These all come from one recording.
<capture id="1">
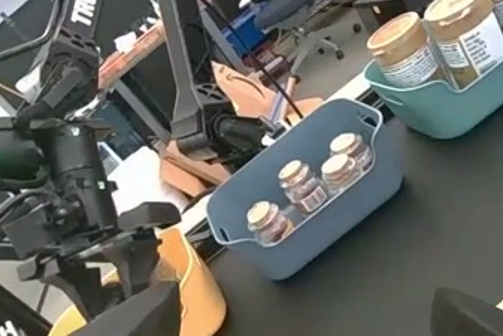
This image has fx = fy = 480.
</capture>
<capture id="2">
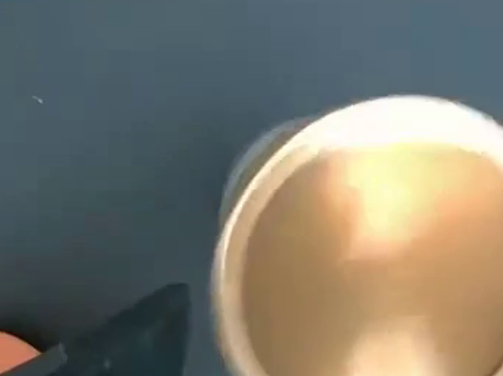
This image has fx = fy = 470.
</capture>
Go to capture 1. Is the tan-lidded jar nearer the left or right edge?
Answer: right
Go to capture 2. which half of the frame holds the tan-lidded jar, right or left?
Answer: right
